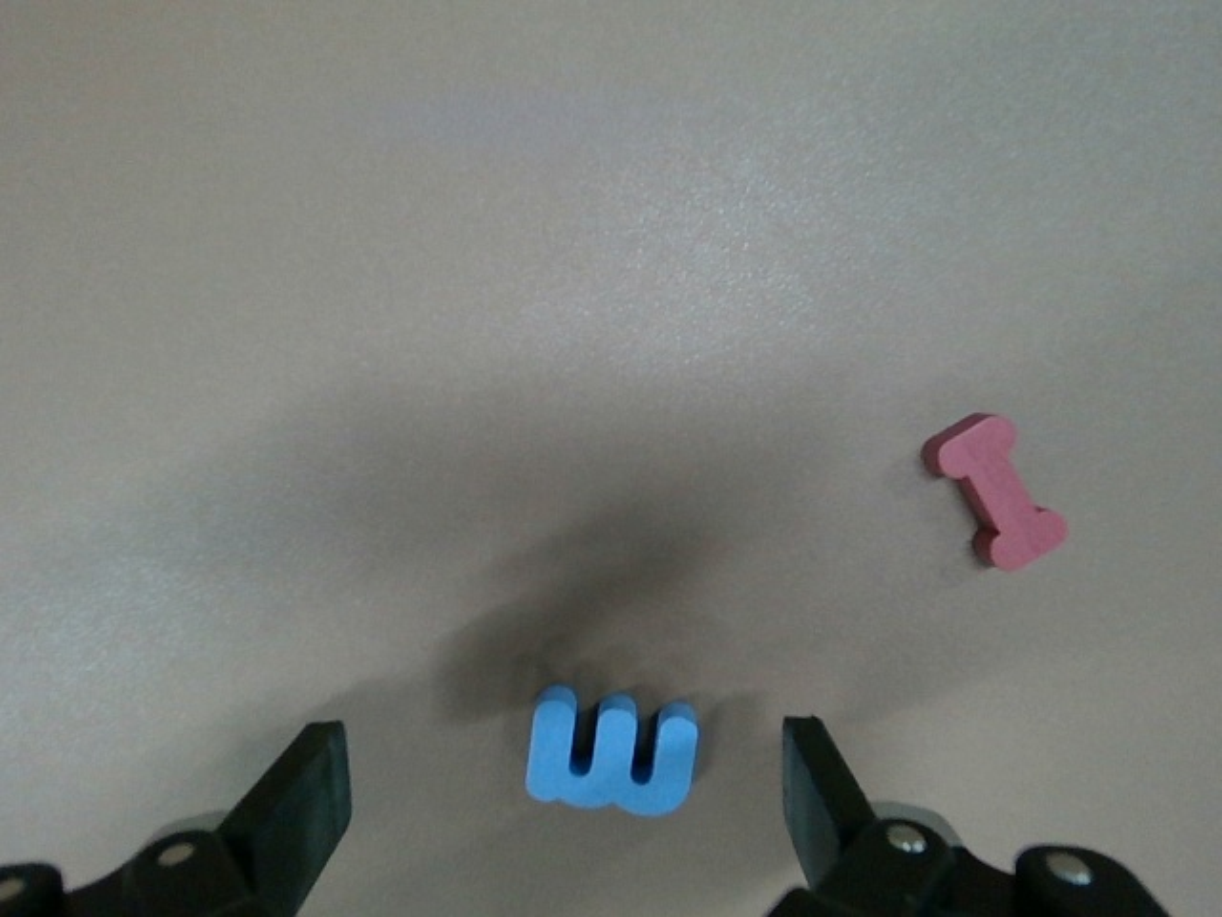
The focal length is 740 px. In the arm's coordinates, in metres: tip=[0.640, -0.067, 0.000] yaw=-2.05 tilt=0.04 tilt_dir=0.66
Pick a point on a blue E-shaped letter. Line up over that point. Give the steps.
Blue E-shaped letter: at (615, 751)
Spot straight below the gripper: (566, 730)
Offset right in the picture ≈ 0.010 m
Offset up in the picture ≈ -0.003 m
Picture right, in the arm's axes = (cos(yaw), sin(yaw)) = (cos(-2.05), sin(-2.05)) = (-0.461, -0.887)
Picture up, in the arm's axes = (-sin(yaw), cos(yaw)) = (0.887, -0.461)
Move = offset right · picture right + offset up · picture up = 0.010 · (-0.461, -0.887) + (-0.003) · (0.887, -0.461) = (-0.007, -0.007) m
Goal = tip + move = (0.640, -0.067) + (-0.007, -0.007) = (0.633, -0.074) m
Length of the move = √((-0.007)² + (-0.007)²) = 0.010 m
Lined up already (within 0.02 m)? 0.010 < 0.02, so yes
